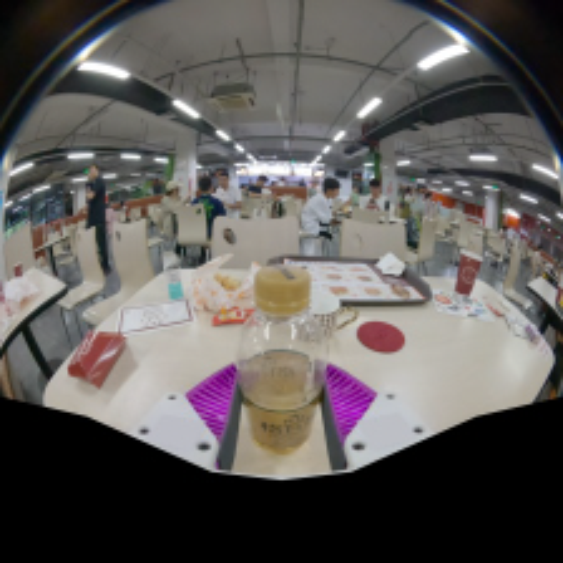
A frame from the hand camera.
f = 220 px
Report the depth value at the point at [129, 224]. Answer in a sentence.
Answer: Measured from the camera, the point at [129, 224] is 95.6 cm away.
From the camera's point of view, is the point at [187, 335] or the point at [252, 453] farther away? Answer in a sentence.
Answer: Comparing the point at [252, 453] with the point at [187, 335], the object at greater depth is the point at [187, 335].
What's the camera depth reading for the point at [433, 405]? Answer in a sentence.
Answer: The point at [433, 405] has a depth from the camera of 19.4 cm.
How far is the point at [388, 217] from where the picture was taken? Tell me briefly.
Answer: The point at [388, 217] sits 166.3 cm from the camera.
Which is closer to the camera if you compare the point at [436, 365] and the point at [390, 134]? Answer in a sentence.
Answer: From the camera's viewpoint, the closer of the point at [436, 365] and the point at [390, 134] is the point at [436, 365].
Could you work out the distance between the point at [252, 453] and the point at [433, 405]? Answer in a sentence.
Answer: Taking depth into account, the point at [252, 453] and the point at [433, 405] are 22.6 cm apart.
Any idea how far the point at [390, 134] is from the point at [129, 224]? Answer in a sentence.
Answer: The distance of the point at [390, 134] from the point at [129, 224] is about 611.3 cm.
